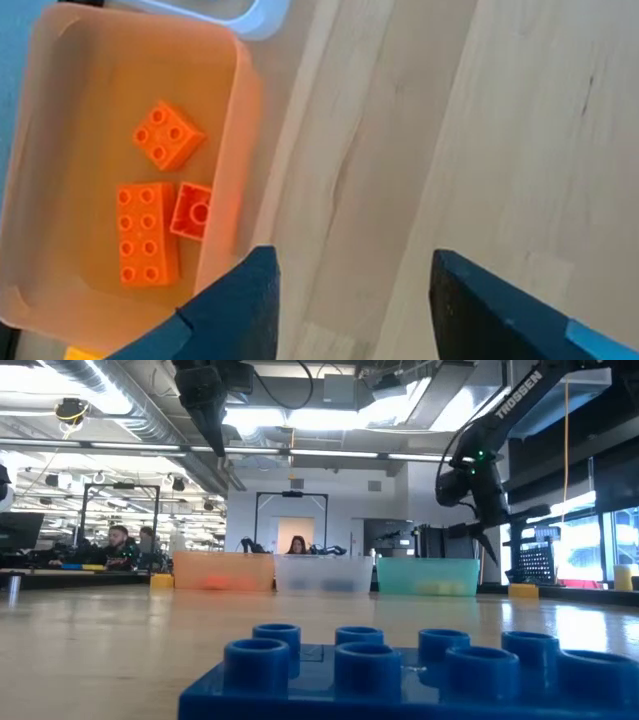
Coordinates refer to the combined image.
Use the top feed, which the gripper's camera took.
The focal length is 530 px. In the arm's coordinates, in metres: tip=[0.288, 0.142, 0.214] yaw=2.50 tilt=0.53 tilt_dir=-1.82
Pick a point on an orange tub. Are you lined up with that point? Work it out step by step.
Orange tub: pixel (121, 179)
Going straight down, the gripper lands at: (403, 265)
Gap right in the picture ≈ -0.187 m
Gap up in the picture ≈ 0.058 m
Picture right, in the arm's axes = (cos(yaw), sin(yaw)) = (cos(2.50), sin(2.50)) = (-0.801, 0.598)
Picture up, in the arm's axes = (-sin(yaw), cos(yaw)) = (-0.598, -0.801)
Move = gap right × picture right + gap up × picture up = -0.187 × (-0.801, 0.598) + 0.058 × (-0.598, -0.801) = (0.115, -0.158) m
Goal = tip + move = (0.288, 0.142) + (0.115, -0.158) = (0.403, -0.016) m
Length of the move = √(0.115² + (-0.158)²) = 0.195 m
Lined up (within 0.02 m)? 0.195 ≥ 0.02, so no
